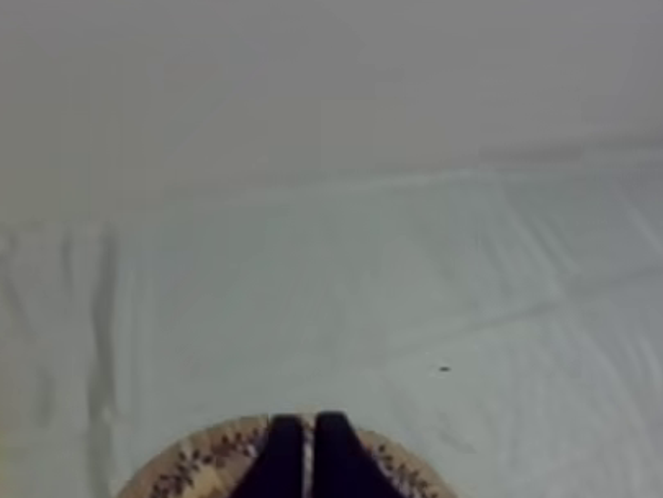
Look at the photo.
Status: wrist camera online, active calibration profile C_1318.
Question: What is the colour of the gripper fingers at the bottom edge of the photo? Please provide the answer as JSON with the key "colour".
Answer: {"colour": "black"}

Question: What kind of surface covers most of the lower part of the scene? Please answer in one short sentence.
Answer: It is a pale, creased surface that resembles a sheet or covering.

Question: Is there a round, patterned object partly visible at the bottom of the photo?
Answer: Yes, there is.

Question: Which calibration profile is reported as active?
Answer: C_1318

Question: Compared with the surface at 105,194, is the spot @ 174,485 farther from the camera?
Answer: No

